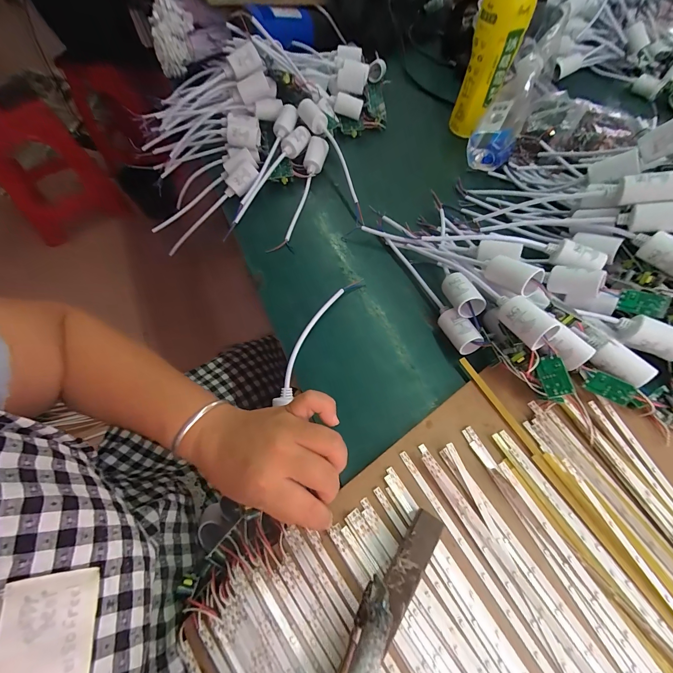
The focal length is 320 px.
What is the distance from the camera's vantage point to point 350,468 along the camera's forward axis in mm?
277

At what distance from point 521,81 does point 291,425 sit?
610 mm

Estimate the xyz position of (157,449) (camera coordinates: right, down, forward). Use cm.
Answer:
(-23.0, 14.5, 41.1)

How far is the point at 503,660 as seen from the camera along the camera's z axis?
0.713ft

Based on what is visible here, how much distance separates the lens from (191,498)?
340mm

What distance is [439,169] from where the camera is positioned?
0.597 meters

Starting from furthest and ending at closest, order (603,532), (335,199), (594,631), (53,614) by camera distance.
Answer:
(335,199) > (603,532) > (594,631) > (53,614)

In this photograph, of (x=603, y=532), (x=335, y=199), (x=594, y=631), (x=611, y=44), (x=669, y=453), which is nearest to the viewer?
(x=594, y=631)

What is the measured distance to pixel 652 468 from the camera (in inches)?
10.75

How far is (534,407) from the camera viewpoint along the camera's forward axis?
0.290 m

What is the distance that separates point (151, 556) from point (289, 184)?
0.464m

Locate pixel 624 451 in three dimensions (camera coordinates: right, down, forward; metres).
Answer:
(0.249, 0.099, 0.277)

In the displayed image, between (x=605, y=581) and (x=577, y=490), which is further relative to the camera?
(x=577, y=490)

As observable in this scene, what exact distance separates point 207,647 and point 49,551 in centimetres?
13.4

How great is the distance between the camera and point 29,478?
183mm

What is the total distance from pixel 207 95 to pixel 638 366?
27.34 inches

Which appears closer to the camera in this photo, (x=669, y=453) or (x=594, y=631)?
(x=594, y=631)

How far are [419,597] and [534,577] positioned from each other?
88 mm

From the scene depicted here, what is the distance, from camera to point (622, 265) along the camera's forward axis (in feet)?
1.095

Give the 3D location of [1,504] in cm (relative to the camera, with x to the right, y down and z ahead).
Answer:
(-17.5, 8.8, 16.7)

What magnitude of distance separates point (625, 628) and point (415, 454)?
0.567ft

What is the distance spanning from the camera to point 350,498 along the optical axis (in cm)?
26.7

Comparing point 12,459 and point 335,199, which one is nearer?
point 12,459
